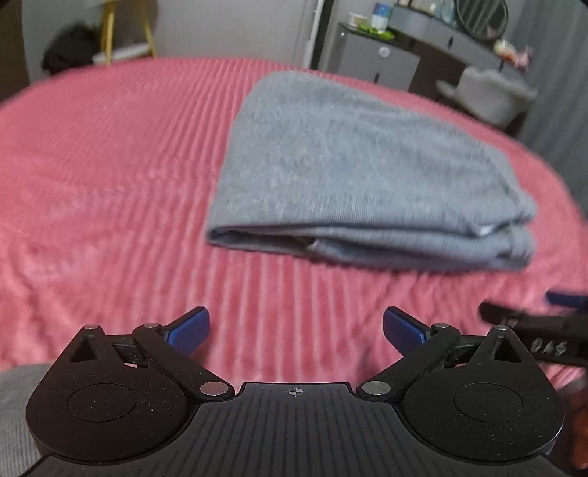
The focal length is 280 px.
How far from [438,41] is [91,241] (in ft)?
5.068

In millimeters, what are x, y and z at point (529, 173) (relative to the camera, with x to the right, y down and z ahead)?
(509, -160, 438)

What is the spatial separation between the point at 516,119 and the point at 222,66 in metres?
1.646

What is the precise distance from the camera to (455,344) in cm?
8.1

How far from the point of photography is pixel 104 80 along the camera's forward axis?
36.4 cm

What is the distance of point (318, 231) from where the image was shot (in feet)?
0.635

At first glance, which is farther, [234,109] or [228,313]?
[234,109]

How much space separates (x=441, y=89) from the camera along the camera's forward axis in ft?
3.832

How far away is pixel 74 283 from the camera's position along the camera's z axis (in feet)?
0.528

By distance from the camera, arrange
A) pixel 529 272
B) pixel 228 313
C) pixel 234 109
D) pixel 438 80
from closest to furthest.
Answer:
pixel 228 313 < pixel 529 272 < pixel 234 109 < pixel 438 80

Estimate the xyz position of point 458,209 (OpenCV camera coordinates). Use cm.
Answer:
(13.1, -3.0, 20.0)

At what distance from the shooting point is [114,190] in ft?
0.722

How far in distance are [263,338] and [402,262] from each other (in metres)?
0.128

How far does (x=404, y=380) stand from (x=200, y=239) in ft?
0.596

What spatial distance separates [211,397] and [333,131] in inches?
9.66

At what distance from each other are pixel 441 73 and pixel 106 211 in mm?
1608

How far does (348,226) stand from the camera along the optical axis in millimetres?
193

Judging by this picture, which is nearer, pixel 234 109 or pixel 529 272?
pixel 529 272

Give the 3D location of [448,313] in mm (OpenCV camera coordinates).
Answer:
(128, 58, 208)

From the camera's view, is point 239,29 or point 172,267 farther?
point 239,29

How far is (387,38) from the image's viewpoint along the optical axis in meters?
1.061

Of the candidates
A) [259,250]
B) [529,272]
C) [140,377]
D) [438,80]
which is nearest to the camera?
[140,377]

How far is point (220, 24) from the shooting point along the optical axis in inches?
49.17
